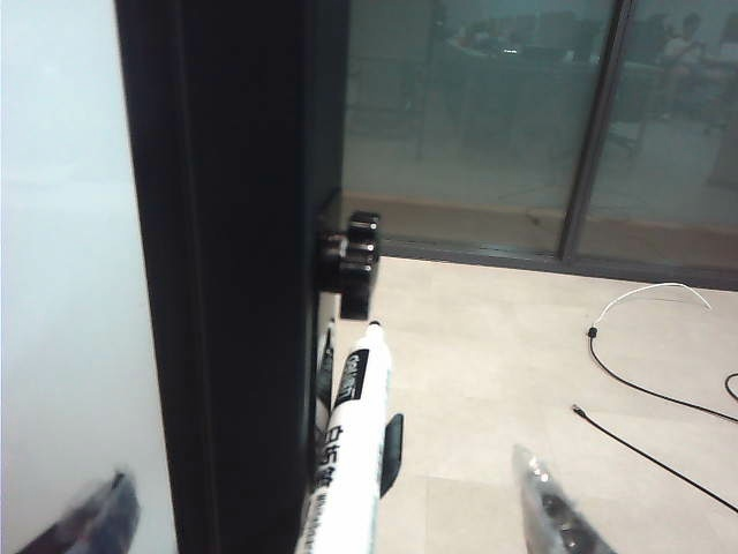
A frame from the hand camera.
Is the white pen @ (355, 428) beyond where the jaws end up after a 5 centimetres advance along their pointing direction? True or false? False
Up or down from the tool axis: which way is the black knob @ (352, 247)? Up
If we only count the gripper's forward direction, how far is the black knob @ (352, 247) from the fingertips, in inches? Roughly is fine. 1 inch
